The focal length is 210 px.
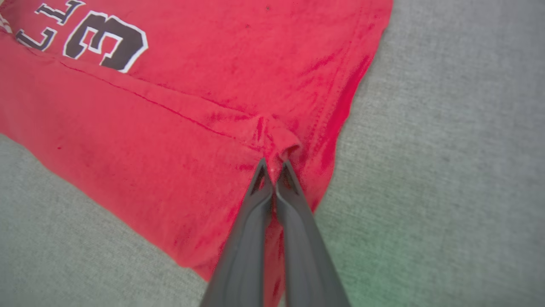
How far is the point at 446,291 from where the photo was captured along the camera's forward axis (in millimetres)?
86

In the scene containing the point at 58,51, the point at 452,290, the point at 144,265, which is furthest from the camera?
the point at 58,51

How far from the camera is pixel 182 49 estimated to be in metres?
0.14

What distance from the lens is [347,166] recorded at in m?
0.10

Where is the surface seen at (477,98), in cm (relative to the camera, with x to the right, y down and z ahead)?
(10.8, -2.7, 10.5)

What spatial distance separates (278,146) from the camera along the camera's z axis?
104mm

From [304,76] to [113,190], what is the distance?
0.419 ft

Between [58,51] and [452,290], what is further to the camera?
[58,51]

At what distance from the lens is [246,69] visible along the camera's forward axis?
12.4 centimetres

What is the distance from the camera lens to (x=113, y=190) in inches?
4.69

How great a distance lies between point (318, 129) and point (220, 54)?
0.08m

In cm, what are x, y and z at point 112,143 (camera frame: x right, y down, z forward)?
(-9.7, -0.4, 12.6)

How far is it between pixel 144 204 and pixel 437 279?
14.8cm

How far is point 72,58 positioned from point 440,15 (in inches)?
10.07

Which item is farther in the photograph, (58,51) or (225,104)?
(58,51)

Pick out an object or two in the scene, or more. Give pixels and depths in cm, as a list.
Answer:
- red hem [279, 143]: 10.4 cm

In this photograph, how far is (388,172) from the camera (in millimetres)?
101

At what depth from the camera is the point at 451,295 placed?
0.280ft
